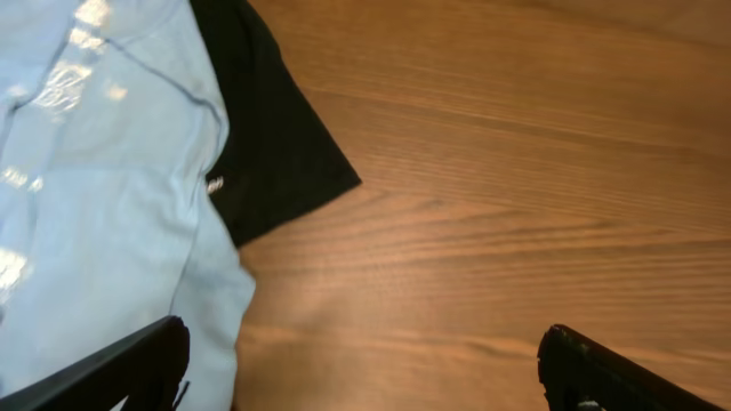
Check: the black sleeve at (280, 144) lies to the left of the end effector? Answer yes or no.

yes

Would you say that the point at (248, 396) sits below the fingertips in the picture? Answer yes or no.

Yes.

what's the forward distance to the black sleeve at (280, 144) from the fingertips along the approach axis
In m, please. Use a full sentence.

The gripper's remaining advance to be level with the black sleeve at (280, 144) is 0.237 m.

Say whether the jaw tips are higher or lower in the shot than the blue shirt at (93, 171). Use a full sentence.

In the shot, the jaw tips appear lower than the blue shirt at (93, 171).

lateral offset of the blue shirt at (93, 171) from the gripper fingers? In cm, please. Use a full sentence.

The off-center distance of the blue shirt at (93, 171) from the gripper centerline is 18.6 cm left.

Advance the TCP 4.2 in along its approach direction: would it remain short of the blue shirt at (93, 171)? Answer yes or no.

yes

